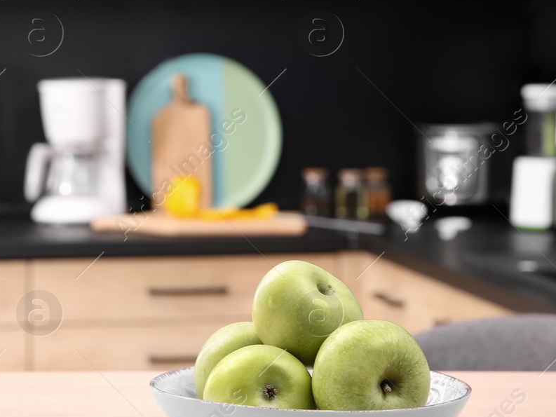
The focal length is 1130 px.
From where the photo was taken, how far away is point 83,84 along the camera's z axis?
9.26 feet

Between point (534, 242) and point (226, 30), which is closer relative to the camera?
point (534, 242)

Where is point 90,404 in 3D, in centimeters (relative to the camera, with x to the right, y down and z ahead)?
(-17, 17, 101)

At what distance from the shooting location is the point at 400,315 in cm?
244

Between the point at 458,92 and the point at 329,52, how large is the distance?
1.32 ft

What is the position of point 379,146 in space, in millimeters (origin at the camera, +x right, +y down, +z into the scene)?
(292, -180, 3303)

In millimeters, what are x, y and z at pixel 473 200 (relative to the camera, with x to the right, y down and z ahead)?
(533, -24, 3164)

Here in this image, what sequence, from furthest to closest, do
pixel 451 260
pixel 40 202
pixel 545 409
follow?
pixel 40 202 > pixel 451 260 > pixel 545 409

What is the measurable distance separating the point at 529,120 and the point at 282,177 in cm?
72

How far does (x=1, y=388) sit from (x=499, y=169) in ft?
7.72

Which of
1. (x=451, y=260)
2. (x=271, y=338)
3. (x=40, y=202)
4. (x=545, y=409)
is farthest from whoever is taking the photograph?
(x=40, y=202)

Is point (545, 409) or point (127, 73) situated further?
point (127, 73)

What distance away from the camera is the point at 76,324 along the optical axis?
99.2 inches

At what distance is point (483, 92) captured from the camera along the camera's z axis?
3.35 m

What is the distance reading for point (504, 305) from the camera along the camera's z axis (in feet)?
6.63

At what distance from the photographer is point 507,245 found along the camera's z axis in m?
2.49

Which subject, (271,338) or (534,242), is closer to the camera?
(271,338)

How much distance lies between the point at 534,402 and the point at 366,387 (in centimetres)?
35

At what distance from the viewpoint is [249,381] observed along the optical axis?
0.77 metres

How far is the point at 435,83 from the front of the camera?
10.9 feet

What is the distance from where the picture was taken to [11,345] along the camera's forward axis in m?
2.49

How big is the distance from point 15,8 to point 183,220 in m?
0.80

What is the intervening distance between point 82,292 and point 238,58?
3.16 ft
